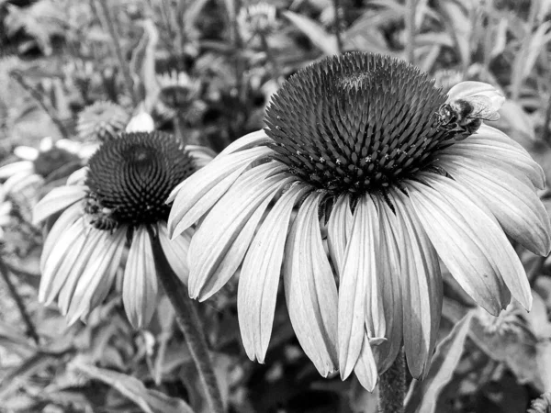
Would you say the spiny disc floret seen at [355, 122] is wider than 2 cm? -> Yes.
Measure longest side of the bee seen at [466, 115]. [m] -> About 0.012 m.
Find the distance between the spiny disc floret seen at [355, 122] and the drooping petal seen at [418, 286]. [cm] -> About 3.9 cm.
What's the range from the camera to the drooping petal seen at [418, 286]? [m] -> About 0.166 m.
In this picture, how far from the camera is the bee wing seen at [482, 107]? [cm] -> About 18.7 cm.
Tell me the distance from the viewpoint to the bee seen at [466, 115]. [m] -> About 0.183 m.
